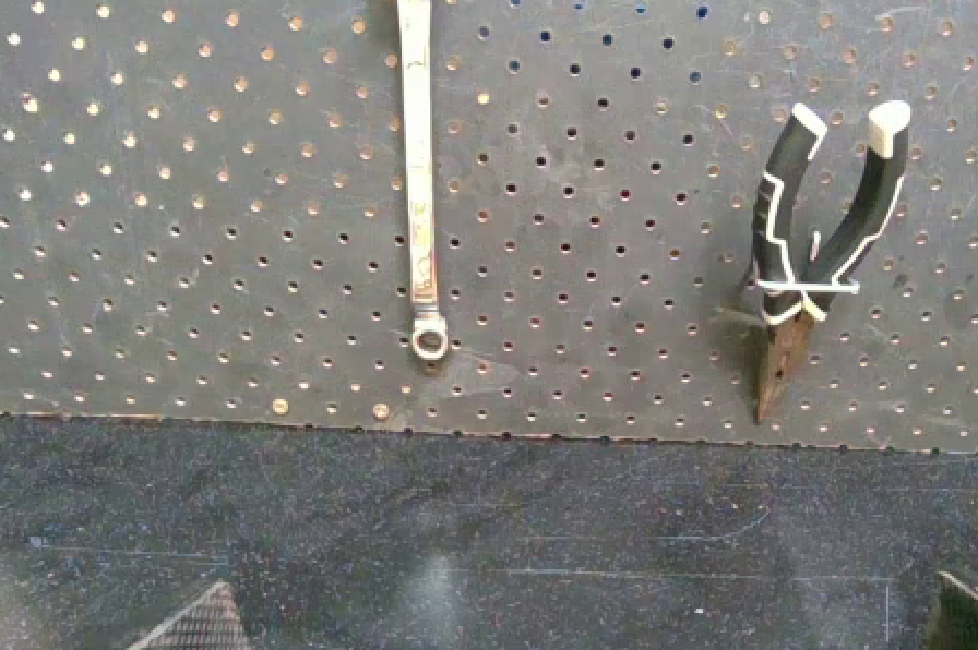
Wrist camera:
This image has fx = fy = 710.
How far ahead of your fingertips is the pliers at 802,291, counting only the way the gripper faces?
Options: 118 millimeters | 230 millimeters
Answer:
230 millimeters
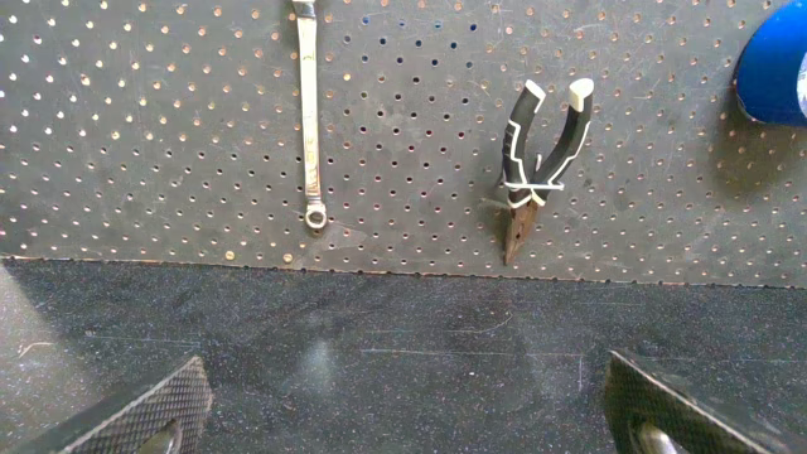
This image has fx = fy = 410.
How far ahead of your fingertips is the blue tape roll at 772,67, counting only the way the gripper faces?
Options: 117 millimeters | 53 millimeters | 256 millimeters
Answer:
256 millimeters
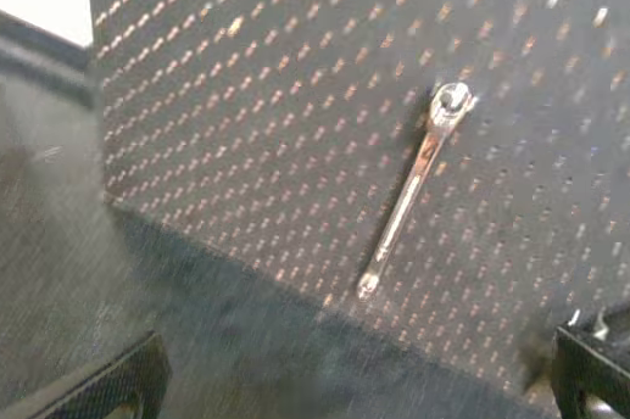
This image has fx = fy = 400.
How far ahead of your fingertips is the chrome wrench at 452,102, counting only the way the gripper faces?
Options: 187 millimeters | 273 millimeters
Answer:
187 millimeters
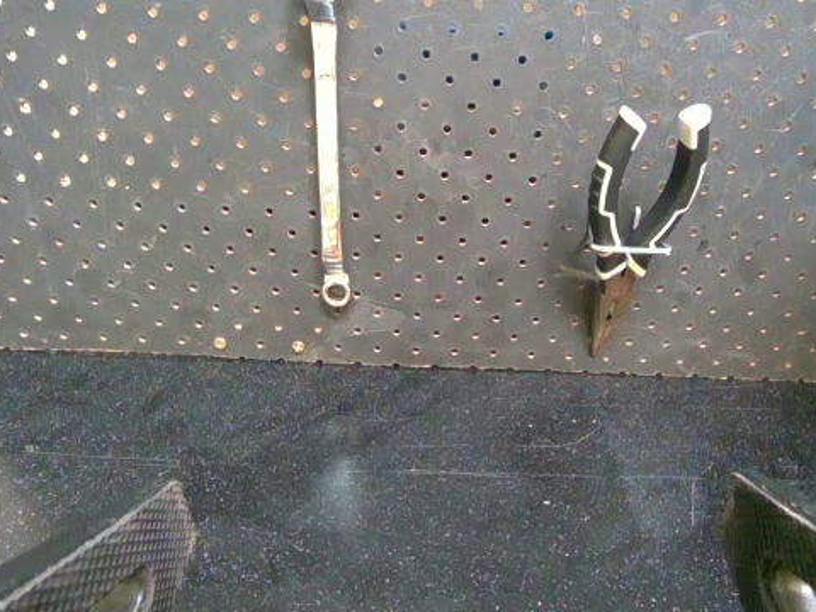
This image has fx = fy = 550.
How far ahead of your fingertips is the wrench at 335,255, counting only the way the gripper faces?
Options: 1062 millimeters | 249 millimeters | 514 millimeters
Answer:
249 millimeters
